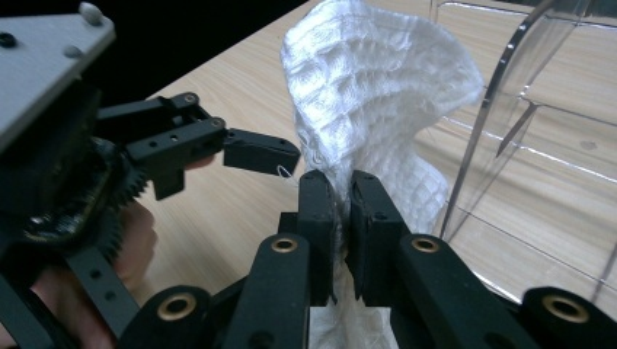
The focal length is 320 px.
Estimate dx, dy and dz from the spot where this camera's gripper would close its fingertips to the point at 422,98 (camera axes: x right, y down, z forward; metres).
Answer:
(0.044, -0.042, 0.034)

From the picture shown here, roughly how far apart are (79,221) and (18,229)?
0.054ft

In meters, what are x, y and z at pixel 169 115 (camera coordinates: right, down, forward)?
(-0.067, -0.028, 0.153)

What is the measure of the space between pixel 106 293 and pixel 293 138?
0.218 meters

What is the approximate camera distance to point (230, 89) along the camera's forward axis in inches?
14.83

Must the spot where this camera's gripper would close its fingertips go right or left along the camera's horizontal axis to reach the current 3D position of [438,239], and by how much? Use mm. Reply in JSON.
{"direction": "right", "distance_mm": 20}

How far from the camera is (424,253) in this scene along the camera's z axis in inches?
2.58

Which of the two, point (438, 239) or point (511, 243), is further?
point (511, 243)

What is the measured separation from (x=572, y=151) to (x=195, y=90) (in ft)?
1.251

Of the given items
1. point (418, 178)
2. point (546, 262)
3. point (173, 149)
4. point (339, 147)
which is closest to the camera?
point (339, 147)

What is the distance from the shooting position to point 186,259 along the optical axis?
0.783ft

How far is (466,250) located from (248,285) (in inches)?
7.45

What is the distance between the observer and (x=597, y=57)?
301mm

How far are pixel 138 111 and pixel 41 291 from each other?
0.261 feet

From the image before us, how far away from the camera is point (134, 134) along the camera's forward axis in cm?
14.8

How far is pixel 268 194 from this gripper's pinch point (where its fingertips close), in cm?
15.8

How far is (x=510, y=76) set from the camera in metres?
0.117

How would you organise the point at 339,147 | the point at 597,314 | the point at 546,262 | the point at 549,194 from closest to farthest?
the point at 597,314, the point at 339,147, the point at 546,262, the point at 549,194

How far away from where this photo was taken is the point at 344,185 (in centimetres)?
9.6

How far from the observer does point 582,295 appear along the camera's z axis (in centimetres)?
17.8

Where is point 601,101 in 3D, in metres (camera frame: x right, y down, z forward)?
(0.249, -0.062, 0.266)

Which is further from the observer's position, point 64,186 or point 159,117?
point 159,117

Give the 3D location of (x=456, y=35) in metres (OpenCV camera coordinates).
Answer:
(0.173, -0.162, 0.366)

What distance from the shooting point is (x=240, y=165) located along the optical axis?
171mm

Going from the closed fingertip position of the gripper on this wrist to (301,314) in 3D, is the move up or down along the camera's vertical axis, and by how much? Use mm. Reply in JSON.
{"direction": "down", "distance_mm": 16}

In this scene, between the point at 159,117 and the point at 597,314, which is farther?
the point at 159,117

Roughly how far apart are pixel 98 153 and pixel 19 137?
39mm
